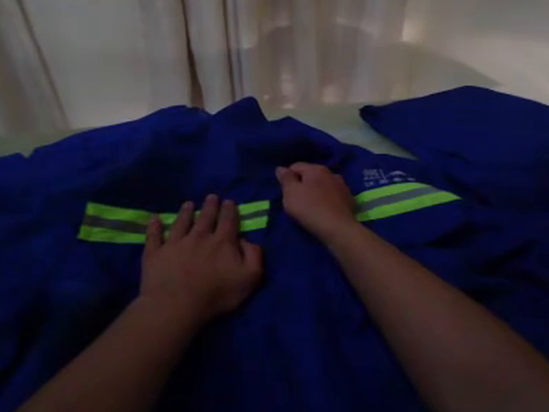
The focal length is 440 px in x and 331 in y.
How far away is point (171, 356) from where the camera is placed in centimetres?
35.2

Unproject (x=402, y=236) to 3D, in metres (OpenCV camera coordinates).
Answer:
(0.136, 0.042, 0.475)

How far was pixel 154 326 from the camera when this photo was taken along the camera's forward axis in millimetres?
360

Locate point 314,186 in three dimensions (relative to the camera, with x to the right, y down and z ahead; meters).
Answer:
(0.044, -0.028, 0.480)

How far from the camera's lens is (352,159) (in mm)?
577

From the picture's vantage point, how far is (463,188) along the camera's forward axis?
50.9 cm

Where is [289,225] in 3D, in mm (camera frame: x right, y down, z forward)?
(18, 26, 492)

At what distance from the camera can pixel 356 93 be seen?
1536 millimetres

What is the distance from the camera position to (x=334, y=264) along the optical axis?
44.8 cm

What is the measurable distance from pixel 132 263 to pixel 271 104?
1293 millimetres

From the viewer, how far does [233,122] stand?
0.570m

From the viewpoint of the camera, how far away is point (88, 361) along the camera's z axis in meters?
0.328

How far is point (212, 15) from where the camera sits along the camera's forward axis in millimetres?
1167
